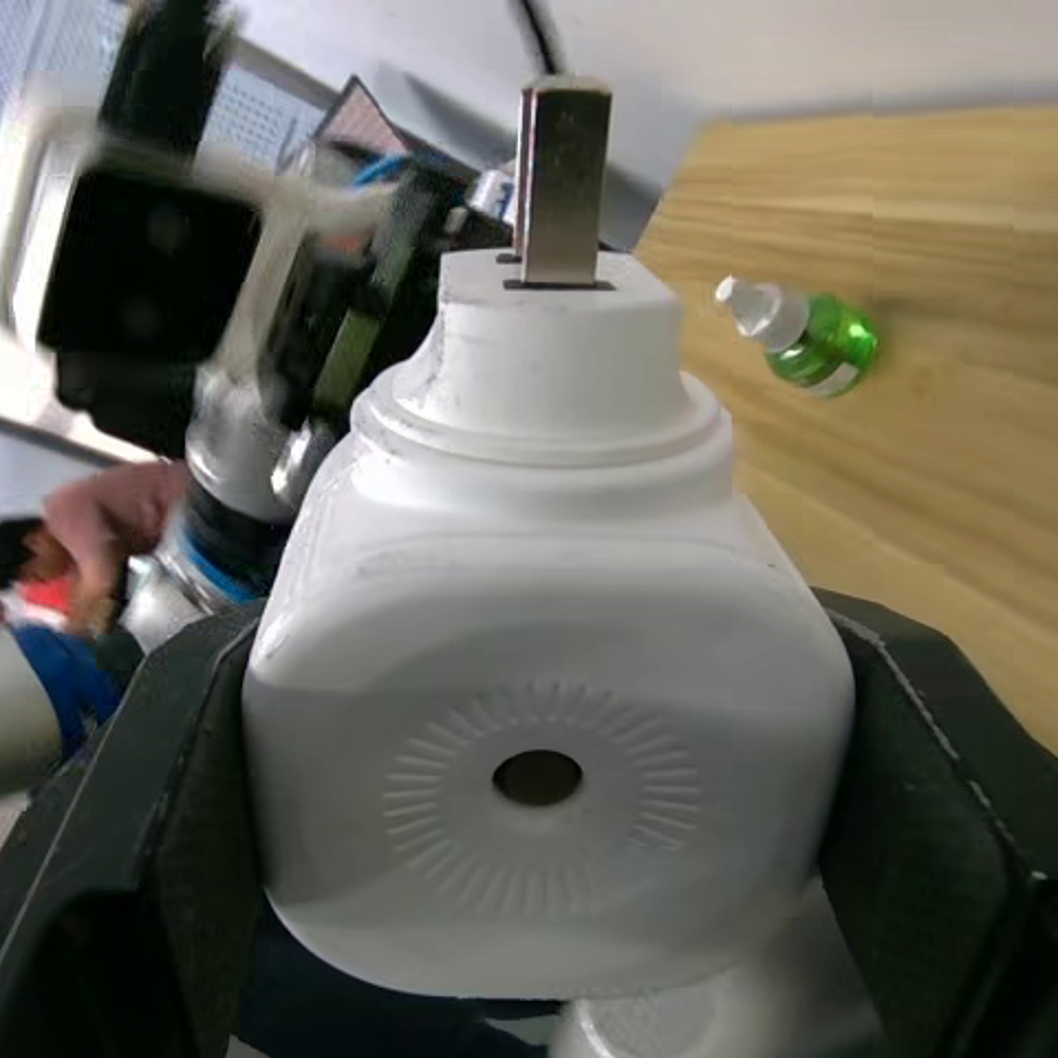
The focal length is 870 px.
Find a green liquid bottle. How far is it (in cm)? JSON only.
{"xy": [818, 342], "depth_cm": 39.3}
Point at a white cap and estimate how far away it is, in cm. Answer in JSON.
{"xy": [770, 314], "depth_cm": 38.8}
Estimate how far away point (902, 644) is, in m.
0.079
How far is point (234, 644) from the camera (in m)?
0.084
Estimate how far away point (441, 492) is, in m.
0.075
